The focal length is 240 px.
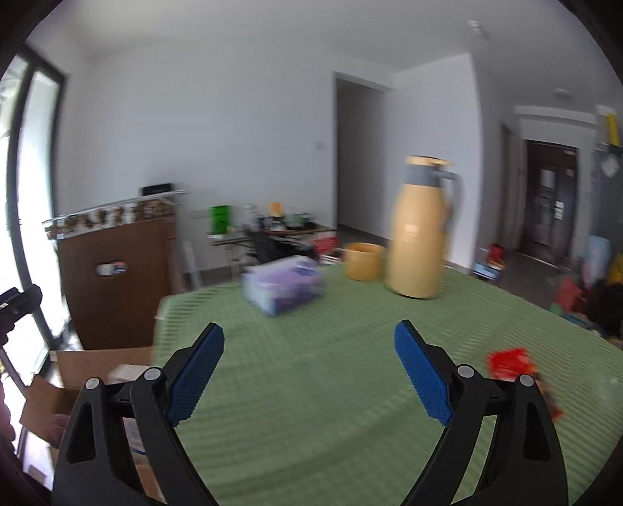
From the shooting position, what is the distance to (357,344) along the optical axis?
1.174 feet

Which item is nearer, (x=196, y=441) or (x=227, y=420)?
(x=196, y=441)

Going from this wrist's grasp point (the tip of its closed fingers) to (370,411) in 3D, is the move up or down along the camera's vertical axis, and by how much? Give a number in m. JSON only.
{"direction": "down", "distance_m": 0.143}

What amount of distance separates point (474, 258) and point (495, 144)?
152.2 cm

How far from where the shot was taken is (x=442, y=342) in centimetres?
33.8

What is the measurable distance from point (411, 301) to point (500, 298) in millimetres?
258

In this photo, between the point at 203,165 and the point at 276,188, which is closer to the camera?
the point at 203,165

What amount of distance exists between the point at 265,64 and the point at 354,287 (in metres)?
2.642

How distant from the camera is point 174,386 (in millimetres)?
64

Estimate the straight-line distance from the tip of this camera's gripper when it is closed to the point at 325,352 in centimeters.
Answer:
23.7

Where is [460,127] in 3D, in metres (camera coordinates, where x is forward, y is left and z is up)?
(2.062, -1.736, 1.496)

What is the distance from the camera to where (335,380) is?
0.284 meters

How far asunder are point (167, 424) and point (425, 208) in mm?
500

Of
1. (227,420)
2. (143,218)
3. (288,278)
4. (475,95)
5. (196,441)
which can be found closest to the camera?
(196,441)

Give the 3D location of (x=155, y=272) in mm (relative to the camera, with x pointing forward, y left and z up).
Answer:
(539, 408, -39)

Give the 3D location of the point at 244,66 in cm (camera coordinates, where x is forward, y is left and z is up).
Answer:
(186.3, 68.9, 201.7)

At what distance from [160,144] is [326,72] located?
6.799ft

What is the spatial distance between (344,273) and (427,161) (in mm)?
352

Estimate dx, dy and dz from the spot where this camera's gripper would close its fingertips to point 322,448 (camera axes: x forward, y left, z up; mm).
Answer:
(58, -12, -158)

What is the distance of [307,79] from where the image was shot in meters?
2.215

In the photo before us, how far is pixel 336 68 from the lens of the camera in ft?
7.577

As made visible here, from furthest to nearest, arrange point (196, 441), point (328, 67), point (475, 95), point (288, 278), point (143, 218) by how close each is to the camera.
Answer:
point (328, 67) > point (475, 95) > point (143, 218) > point (288, 278) > point (196, 441)

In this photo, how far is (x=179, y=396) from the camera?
0.064m

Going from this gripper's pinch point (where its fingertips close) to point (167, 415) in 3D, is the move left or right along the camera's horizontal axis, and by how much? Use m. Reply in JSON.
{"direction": "left", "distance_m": 0.046}

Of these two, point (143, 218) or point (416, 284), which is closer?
point (416, 284)

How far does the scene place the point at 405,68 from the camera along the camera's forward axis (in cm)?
238.4

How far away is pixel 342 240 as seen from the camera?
12.008 feet
